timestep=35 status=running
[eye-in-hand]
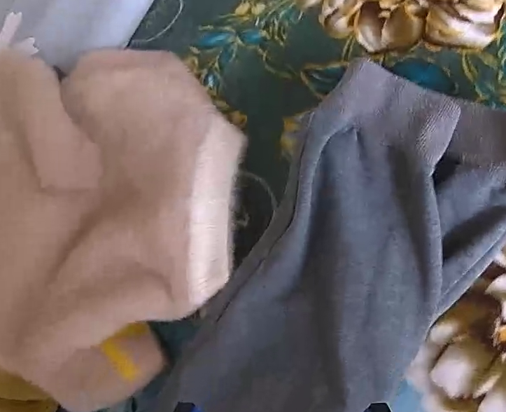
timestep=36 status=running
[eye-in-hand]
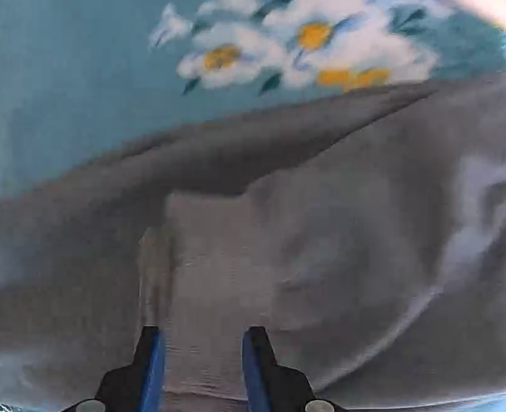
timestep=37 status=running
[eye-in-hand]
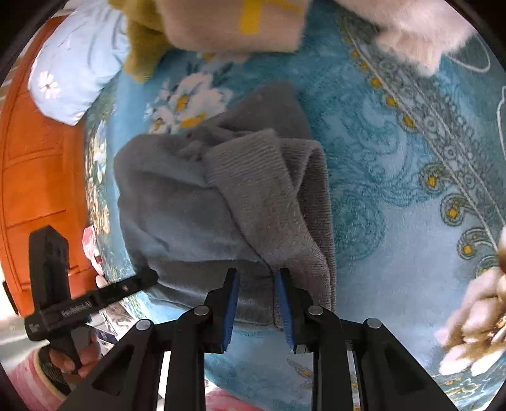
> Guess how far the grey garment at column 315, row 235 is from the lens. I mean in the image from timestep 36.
approx. 0.220 m
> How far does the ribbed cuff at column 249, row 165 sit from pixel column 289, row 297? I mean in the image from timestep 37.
approx. 0.072 m
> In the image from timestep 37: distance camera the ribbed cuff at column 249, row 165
approx. 0.105 m
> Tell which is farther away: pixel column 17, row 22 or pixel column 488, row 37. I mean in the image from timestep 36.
pixel column 17, row 22
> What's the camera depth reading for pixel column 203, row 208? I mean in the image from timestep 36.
approx. 0.242 m
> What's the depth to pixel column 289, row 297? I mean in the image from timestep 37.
approx. 0.087 m
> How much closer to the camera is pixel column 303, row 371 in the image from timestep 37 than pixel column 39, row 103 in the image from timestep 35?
0.216 m
